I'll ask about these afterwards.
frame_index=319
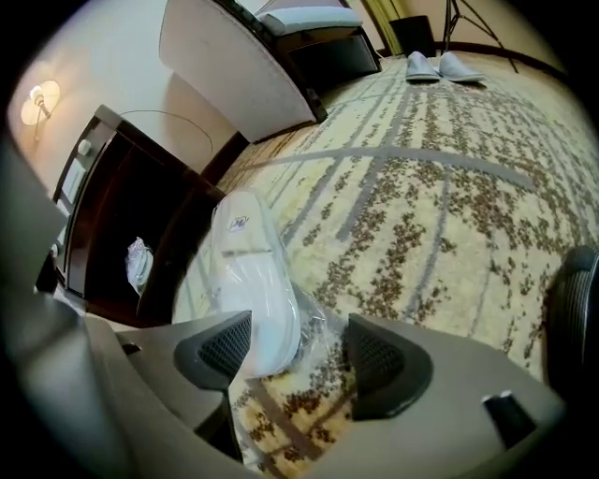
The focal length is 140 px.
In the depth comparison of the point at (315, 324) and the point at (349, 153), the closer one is the point at (315, 324).
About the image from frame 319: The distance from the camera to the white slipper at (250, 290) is 11.1 centimeters.
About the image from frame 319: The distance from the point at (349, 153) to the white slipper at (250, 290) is 24.1 centimeters.
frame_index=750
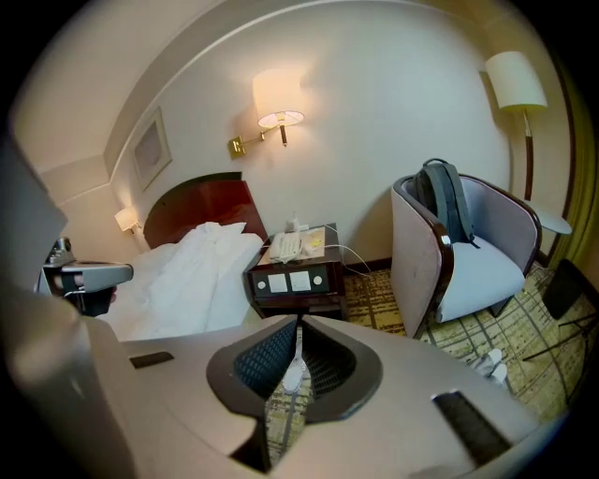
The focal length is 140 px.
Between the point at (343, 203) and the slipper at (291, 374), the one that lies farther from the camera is the point at (343, 203).
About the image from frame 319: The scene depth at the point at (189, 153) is 58.6 centimeters.
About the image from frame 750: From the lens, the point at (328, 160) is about 78.7 centimeters away.
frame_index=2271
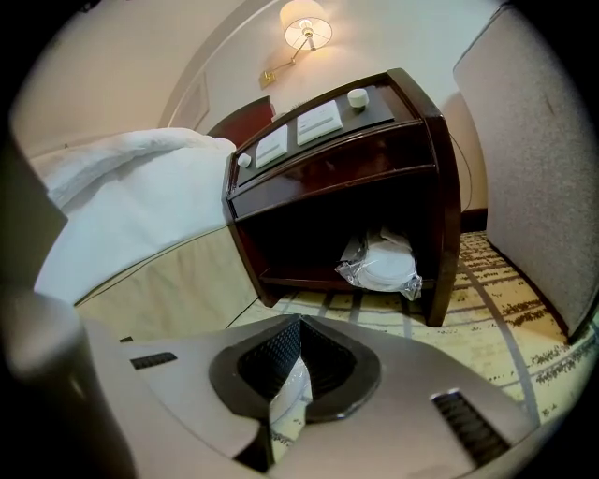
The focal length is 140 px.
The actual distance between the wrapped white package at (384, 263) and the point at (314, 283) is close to 15.8 centimeters.
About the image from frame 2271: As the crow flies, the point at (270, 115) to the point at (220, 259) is 87.6 centimeters.
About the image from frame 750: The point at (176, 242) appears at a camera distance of 135.3 centimeters.
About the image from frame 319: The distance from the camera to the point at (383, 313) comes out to 9.5 centimeters.
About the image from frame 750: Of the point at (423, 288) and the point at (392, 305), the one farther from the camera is the point at (392, 305).
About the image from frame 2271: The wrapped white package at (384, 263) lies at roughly 22.2 centimeters from the camera.
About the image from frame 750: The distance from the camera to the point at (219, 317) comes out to 53.5 centimeters.
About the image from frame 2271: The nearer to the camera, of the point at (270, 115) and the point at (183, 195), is the point at (183, 195).
